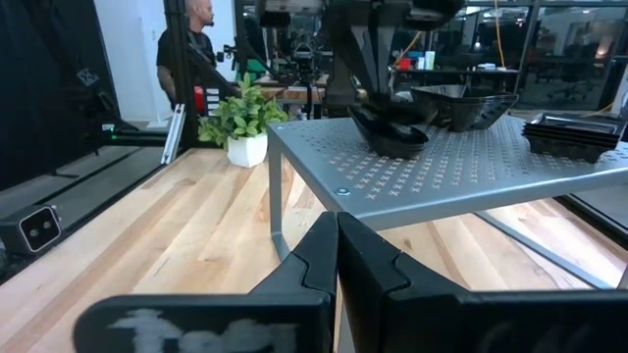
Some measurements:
(1) Depth of the spot at pixel 18,286 from the viewer?
Solution: The spot at pixel 18,286 sits 33.2 cm from the camera.
(2) What's the camera depth reading for the spot at pixel 26,315?
Solution: The z-distance from the camera to the spot at pixel 26,315 is 29.9 cm.
(3) farther from camera: the spot at pixel 570,88 or the spot at pixel 394,141?
Solution: As for the spot at pixel 570,88 and the spot at pixel 394,141, the farther away is the spot at pixel 570,88.
(4) Which one is deeper in the image, the spot at pixel 595,209 or the spot at pixel 209,338?
Solution: Of the spot at pixel 209,338 and the spot at pixel 595,209, the camera is farther from the spot at pixel 595,209.
(5) How far off is the spot at pixel 18,286 from the spot at pixel 570,88?
Solution: Straight-line distance, the spot at pixel 570,88 to the spot at pixel 18,286: 589.4 cm.
(6) the depth at the spot at pixel 22,58?
Solution: The estimated depth of the spot at pixel 22,58 from the camera is 251.1 cm.
